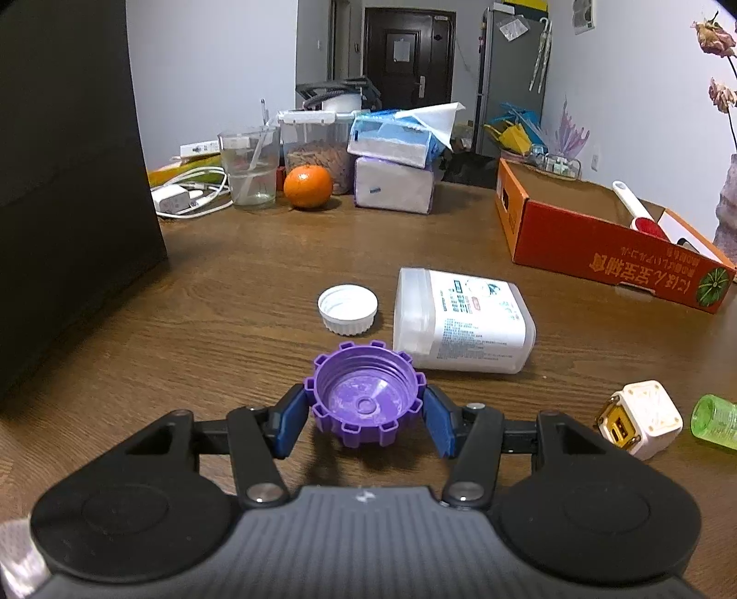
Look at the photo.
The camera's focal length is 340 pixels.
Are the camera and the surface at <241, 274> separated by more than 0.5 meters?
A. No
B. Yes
A
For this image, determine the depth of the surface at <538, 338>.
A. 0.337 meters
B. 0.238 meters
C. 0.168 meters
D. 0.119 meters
B
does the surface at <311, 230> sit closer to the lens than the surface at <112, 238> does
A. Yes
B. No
B
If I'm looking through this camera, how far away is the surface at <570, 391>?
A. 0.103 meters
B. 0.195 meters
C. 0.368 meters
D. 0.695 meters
B
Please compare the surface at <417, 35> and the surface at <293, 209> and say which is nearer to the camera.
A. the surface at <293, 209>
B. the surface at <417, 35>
A
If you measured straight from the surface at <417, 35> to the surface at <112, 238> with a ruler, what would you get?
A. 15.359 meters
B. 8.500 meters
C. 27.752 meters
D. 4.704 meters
D
